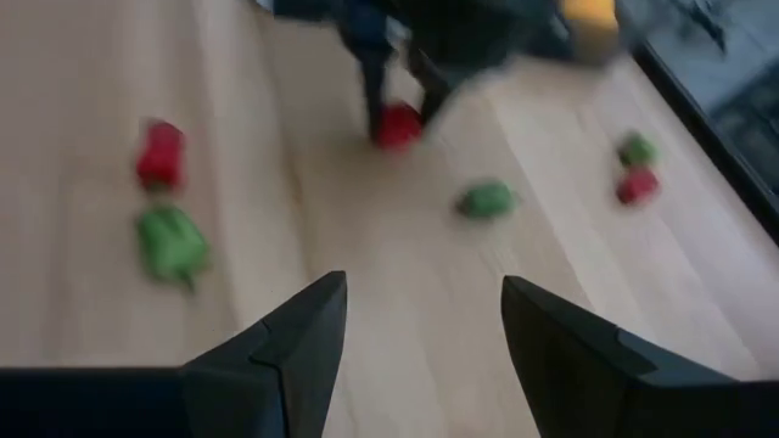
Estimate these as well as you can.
1. Check whether the green pepper at (174,247) lies right of the TCP. (Y/N)
N
2. Would the hand remain short of the green pepper at (174,247) following a 41 mm forward move along its axis? (Y/N)
Y
